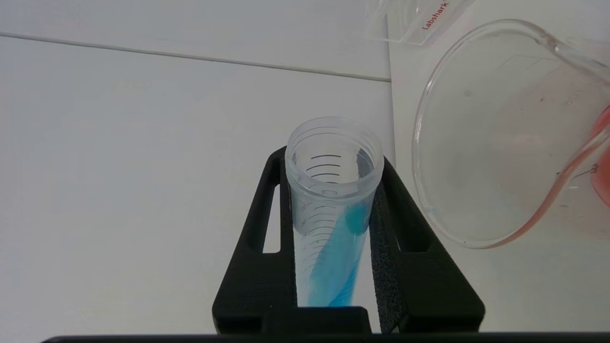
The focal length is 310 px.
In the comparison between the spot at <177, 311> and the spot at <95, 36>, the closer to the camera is the spot at <177, 311>.
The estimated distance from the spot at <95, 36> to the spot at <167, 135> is 15.0 cm.
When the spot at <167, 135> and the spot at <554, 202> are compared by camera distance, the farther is the spot at <167, 135>.
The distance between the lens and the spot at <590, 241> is 17.6 cm.
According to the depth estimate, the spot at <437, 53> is 32.5 cm from the camera.
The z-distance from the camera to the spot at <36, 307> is 29.2 cm.
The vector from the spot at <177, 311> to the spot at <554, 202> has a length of 33.8 cm.
